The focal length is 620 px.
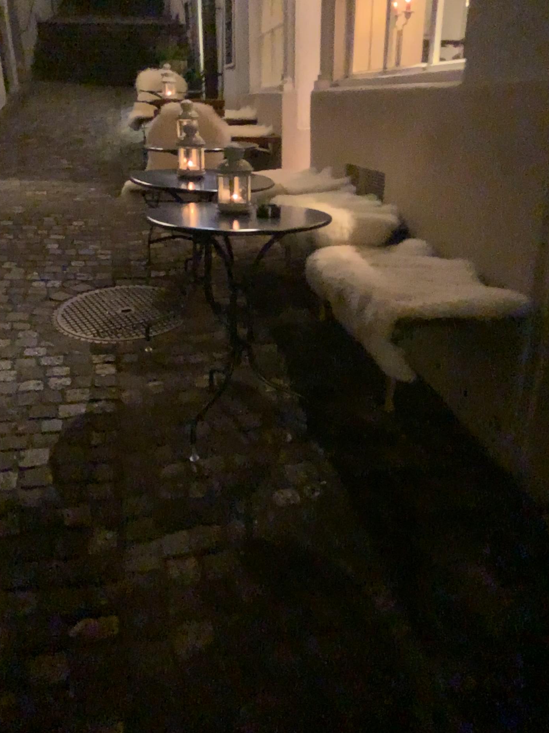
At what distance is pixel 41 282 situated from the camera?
3498 millimetres

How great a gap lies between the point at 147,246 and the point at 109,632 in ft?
9.82

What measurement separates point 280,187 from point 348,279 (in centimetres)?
137

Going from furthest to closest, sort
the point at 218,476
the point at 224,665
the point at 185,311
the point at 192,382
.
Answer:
the point at 185,311
the point at 192,382
the point at 218,476
the point at 224,665

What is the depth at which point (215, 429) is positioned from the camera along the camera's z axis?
2.23m

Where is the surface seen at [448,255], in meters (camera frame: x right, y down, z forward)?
(0.61, -0.39, 2.16)

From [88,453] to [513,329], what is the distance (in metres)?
1.43

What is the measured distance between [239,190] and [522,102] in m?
0.86

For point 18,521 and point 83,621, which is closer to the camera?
point 83,621

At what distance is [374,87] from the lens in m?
2.71

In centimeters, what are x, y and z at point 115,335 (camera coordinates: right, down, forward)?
(-76, -15, 295)

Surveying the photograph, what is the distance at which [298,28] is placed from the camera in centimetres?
407

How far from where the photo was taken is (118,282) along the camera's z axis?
357cm

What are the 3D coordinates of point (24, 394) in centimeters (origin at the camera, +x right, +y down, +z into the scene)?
(-98, 11, 243)

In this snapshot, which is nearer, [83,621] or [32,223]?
[83,621]

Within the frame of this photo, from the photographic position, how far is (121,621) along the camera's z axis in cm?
153

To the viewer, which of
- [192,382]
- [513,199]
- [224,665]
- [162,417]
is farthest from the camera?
[192,382]

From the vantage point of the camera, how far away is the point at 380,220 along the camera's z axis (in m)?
2.49

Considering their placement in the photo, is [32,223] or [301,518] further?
[32,223]

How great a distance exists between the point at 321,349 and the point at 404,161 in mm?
851

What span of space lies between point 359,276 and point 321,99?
178 cm

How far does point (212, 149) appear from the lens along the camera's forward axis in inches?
122

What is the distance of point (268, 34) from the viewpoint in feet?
15.6
